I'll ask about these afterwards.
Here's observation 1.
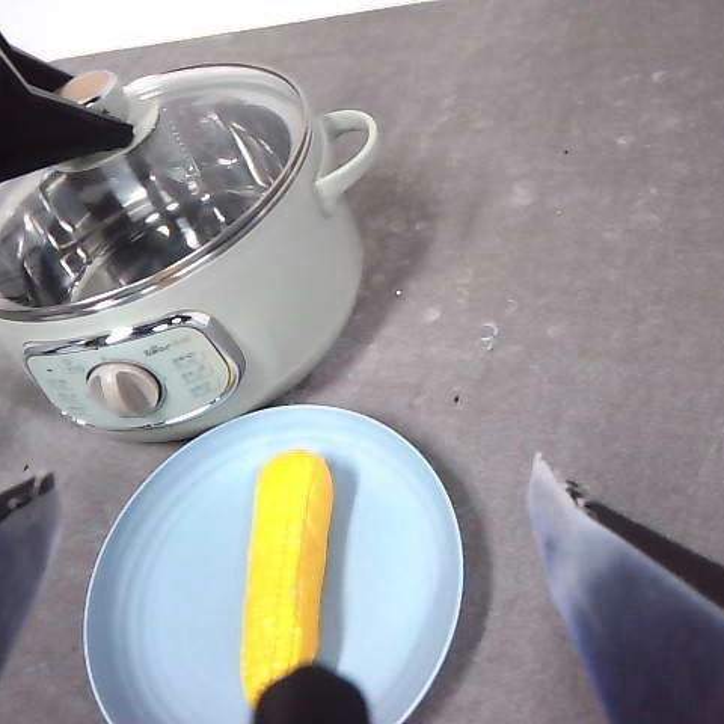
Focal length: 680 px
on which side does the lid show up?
left
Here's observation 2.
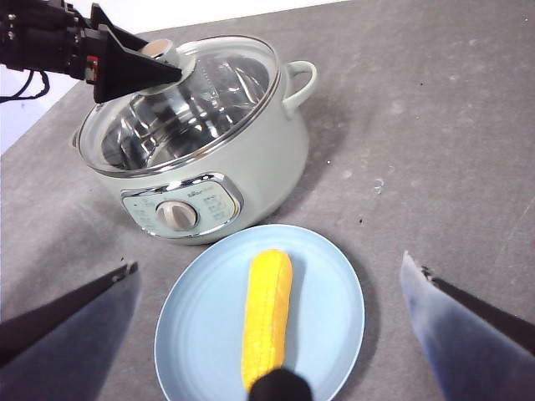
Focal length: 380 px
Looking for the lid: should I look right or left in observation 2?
left
